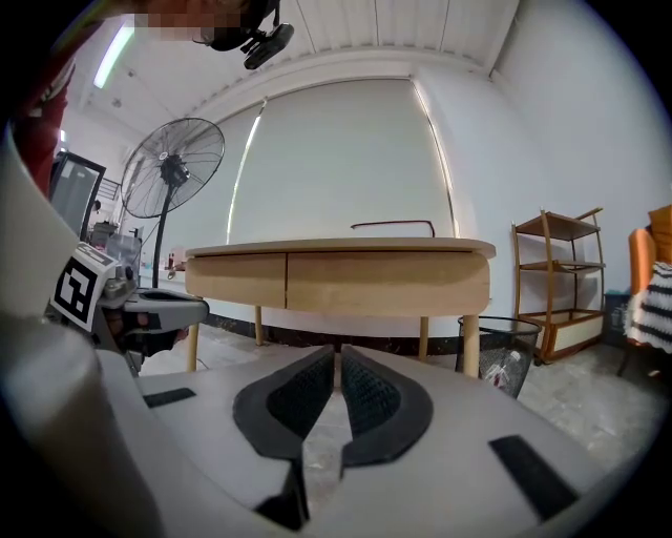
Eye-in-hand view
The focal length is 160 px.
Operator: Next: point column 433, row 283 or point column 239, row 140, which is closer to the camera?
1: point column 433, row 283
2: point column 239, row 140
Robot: 1
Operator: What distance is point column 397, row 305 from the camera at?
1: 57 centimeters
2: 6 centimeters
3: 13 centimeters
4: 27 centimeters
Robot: 4
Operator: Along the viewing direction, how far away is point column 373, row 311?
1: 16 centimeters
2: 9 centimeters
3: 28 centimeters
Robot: 3
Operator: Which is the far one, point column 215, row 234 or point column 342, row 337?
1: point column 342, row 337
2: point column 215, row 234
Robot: 2
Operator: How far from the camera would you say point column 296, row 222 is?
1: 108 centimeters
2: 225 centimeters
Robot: 1
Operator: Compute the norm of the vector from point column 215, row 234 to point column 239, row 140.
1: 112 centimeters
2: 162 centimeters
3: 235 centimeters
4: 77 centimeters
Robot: 1
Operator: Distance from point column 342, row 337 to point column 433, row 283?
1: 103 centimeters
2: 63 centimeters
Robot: 2
